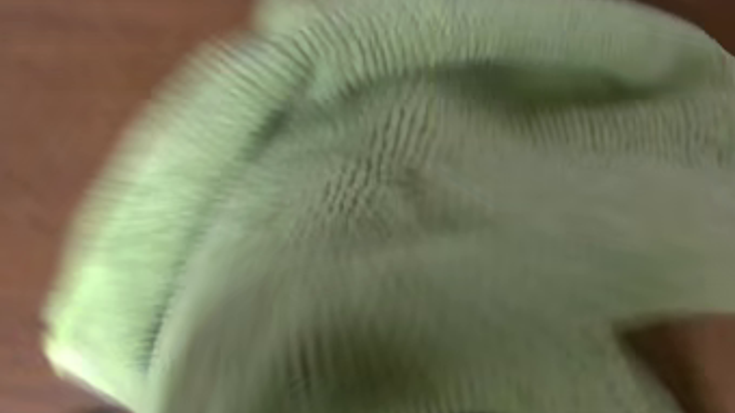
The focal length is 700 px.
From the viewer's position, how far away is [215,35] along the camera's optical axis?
206mm

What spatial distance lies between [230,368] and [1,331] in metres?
0.073

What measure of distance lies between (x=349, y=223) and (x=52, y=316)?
3.64 inches

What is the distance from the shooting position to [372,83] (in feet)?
0.636

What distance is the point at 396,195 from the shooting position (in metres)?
0.189

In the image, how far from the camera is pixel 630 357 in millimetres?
184

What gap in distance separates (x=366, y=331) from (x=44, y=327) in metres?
0.096

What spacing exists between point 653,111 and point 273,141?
0.100 meters

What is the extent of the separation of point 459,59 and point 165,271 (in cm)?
10.0

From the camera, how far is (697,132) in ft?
0.616

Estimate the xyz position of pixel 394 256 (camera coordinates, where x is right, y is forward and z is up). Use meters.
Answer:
(0.007, 0.189, -0.013)

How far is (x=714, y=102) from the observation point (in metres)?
0.189

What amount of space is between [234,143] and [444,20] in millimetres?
67

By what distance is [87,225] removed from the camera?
201 mm

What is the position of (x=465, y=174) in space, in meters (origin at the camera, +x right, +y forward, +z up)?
(0.025, 0.187, 0.008)

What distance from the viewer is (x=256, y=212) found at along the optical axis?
193 mm

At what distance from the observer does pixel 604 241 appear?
0.184 metres

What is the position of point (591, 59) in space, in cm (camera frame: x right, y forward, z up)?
(5.7, 19.0, 3.8)
